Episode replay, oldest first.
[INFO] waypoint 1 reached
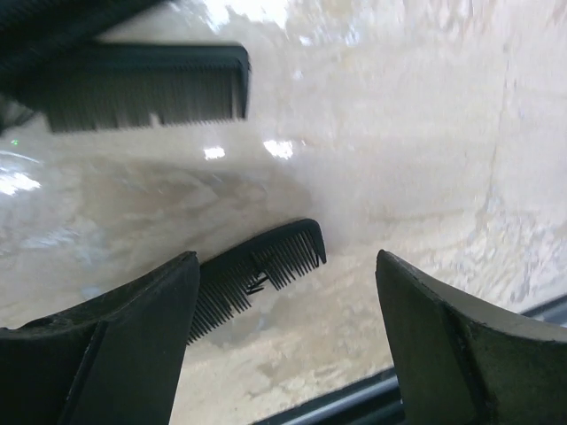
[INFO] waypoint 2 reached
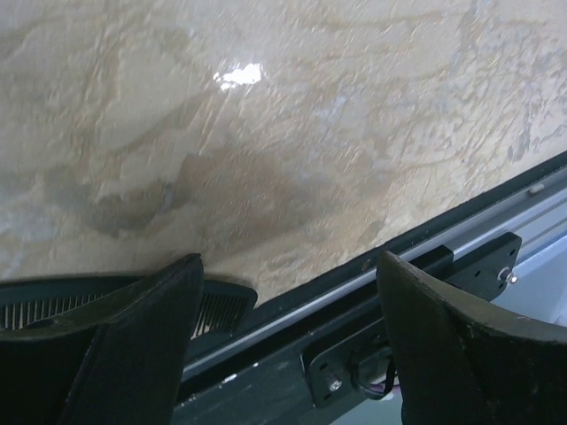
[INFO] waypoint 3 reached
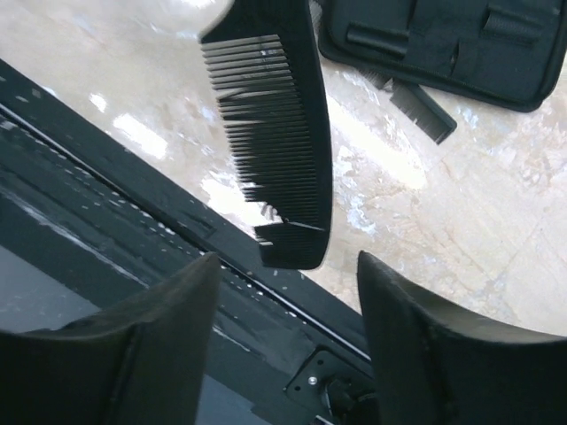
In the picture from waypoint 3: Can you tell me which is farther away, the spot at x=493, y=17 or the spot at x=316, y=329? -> the spot at x=316, y=329
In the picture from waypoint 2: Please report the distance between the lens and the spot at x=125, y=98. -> 10.8 cm
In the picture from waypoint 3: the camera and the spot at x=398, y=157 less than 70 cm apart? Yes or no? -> yes
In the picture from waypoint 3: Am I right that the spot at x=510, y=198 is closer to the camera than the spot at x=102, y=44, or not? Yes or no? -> no
